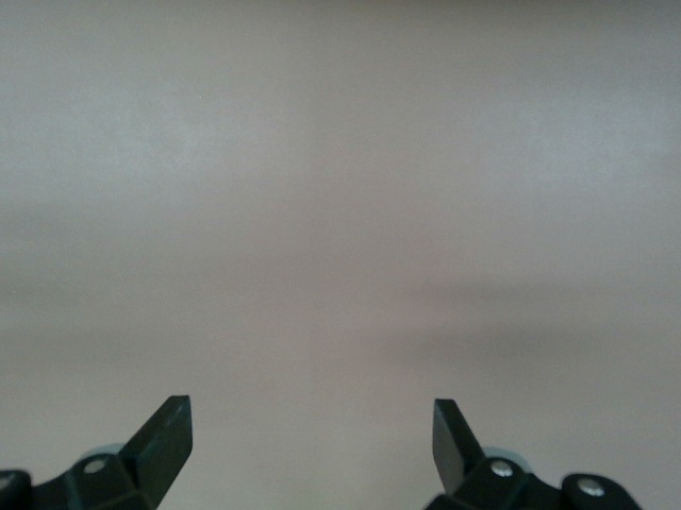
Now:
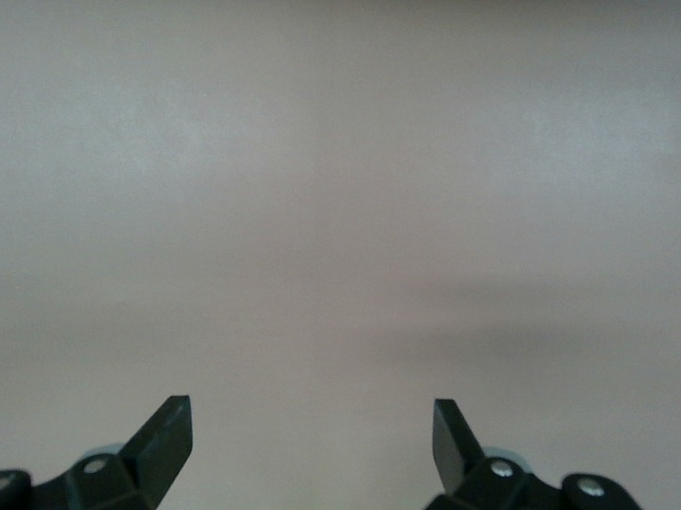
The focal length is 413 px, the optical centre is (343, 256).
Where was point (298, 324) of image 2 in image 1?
[295, 326]
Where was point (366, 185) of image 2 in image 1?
[362, 186]
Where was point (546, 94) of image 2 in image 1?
[541, 93]
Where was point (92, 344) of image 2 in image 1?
[89, 347]
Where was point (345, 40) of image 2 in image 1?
[340, 42]
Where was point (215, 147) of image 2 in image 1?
[211, 149]
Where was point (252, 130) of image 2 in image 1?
[248, 131]
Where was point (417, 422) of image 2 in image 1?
[416, 423]
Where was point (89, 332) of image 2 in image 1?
[87, 334]
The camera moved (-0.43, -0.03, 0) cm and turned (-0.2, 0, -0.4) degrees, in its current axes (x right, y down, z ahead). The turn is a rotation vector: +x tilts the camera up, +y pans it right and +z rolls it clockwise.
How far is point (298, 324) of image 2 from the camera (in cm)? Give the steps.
In image 1: (295, 326)
Lens distortion: small
Corrected for the turn = (295, 326) rotated by (0.2, 0, 0.4) degrees = (295, 324)
Parallax in x = 295 - 298 = -3 px, too small to triangulate
Estimated depth ≈ 58.8 cm
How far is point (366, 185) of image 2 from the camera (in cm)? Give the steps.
In image 1: (362, 186)
Lens distortion: small
Corrected for the turn = (362, 186) rotated by (0.2, 0, 0.4) degrees = (363, 185)
Parallax in x = 363 - 366 = -3 px, too small to triangulate
Estimated depth ≈ 55.8 cm
